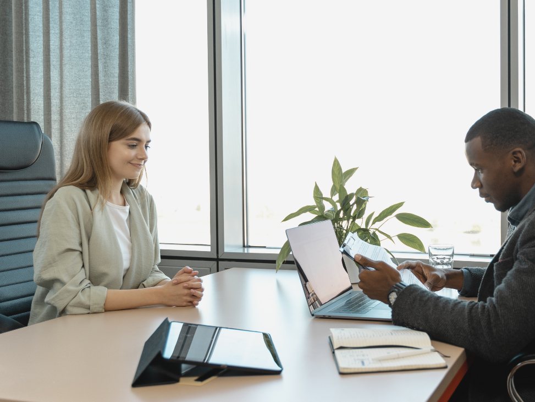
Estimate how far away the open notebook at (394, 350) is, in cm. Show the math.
Edge pixels: (334, 360), (441, 354)
True size parallel to the image plane ~ 22.2 cm
Apparent size = sqrt((441 - 334)**2 + (360 - 354)**2) = 107 px
Focal length ~ 540 px
Distance from the camera = focal length * true size / apparent size = 540 * 22.2 / 107 = 112.0 cm
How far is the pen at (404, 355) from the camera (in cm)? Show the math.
Edge pixels: (372, 359), (435, 350)
True size parallel to the image plane ~ 12.8 cm
Apparent size = sqrt((435 - 372)**2 + (359 - 350)**2) = 64 px
Distance from the camera = focal length * true size / apparent size = 540 * 12.8 / 64 = 108.0 cm
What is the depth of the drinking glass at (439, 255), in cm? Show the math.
Edge pixels: (428, 253), (454, 253)
True size parallel to the image plane ~ 9.5 cm
Apparent size = 454 - 428 = 26 px
Distance from the camera = focal length * true size / apparent size = 540 * 9.5 / 26 = 197.3 cm
